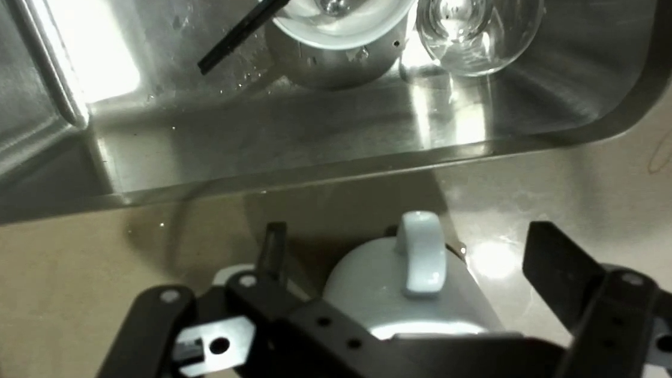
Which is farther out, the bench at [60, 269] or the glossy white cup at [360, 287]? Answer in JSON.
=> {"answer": "bench"}
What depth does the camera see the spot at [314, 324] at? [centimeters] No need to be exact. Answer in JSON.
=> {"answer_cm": 9}
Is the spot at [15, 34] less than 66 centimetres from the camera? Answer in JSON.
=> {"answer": true}
